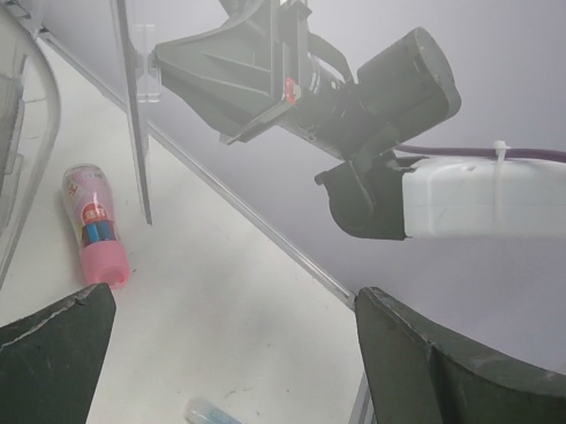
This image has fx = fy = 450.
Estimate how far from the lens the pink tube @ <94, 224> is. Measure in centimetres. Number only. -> 43.8
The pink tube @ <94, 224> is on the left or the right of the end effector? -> left
